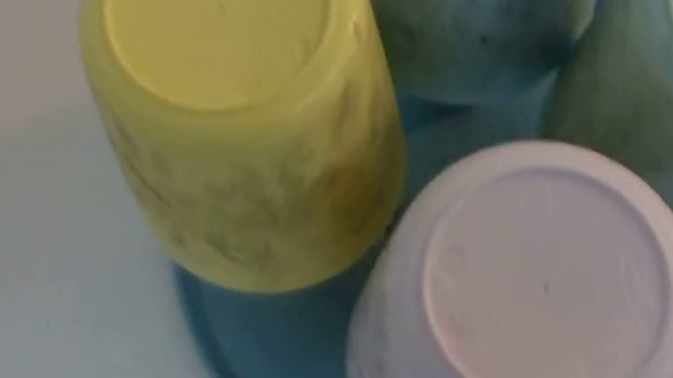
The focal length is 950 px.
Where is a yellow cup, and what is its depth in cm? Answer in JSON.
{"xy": [238, 90], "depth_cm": 18.1}
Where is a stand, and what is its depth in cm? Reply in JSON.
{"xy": [262, 358], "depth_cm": 33.2}
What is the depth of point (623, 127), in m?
0.21
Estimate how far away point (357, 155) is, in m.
0.21
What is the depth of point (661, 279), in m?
0.17
